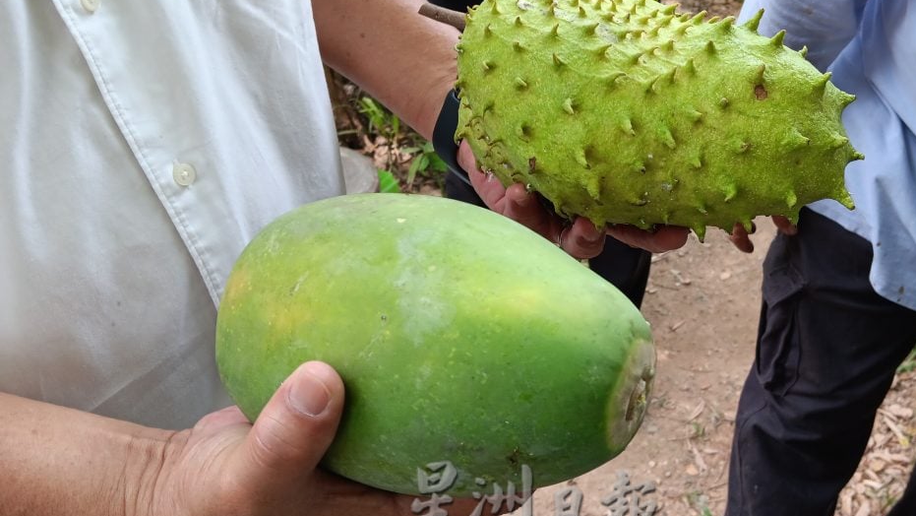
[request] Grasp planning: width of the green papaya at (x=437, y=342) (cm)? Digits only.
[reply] 15.5
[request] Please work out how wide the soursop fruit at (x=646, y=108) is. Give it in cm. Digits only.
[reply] 14.3
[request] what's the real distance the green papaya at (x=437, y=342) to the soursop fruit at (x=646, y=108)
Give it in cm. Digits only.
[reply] 22.7
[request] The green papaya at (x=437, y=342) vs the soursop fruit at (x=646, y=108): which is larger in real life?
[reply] soursop fruit
